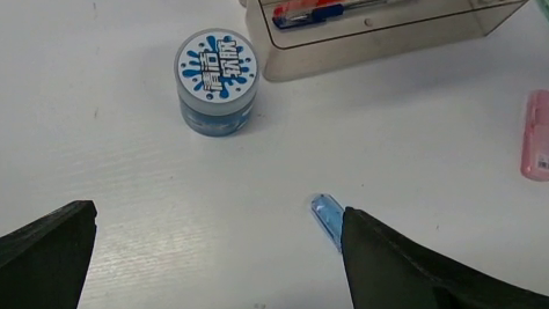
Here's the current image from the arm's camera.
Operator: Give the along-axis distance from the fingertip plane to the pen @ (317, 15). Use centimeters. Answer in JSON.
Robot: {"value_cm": 29.3}
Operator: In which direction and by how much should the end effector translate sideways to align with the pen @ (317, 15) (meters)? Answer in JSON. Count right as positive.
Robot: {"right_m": 0.081}
